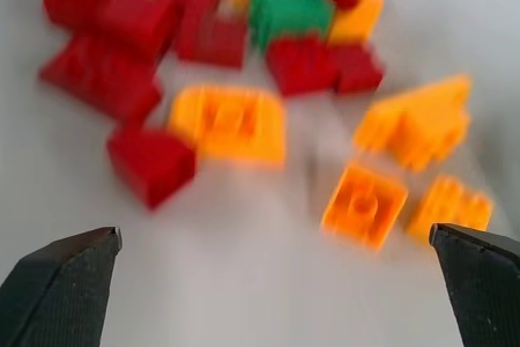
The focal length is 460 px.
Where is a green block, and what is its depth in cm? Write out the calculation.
Position in the image: (290, 6)
Edges: (249, 19), (329, 1)
Size in pixels = sqrt((329 - 249)**2 + (19 - 1)**2) = 82 px
Actual size ~ 4.3 cm
Distance = focal length * actual size / size in pixels = 460 * 4.3 / 82 = 24.1 cm
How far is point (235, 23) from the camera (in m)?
0.242
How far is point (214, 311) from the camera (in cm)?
18.7
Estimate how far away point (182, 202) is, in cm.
20.6
